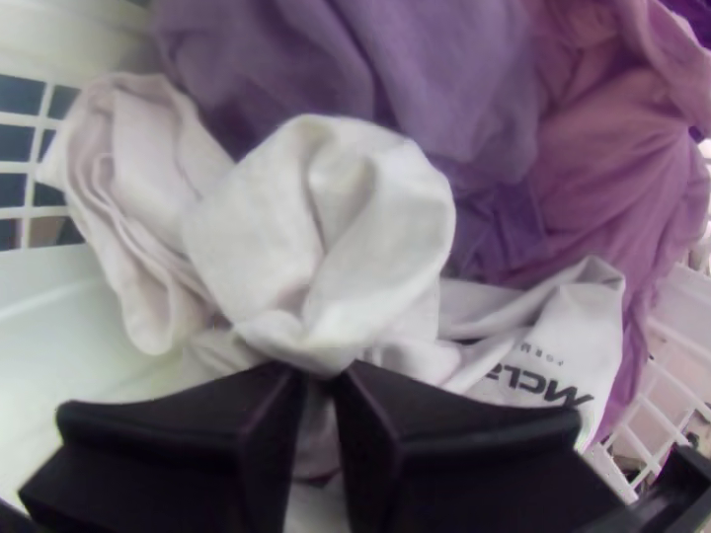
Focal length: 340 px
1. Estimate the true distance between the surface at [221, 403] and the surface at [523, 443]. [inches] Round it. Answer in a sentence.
My estimate is 2 inches.
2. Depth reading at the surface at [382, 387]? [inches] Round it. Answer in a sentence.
It's roughly 3 inches from the lens.
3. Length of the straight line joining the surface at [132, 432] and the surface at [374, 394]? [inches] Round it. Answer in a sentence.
I get 2 inches.
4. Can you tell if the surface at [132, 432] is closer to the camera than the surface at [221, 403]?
yes
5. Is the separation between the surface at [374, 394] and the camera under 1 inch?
no
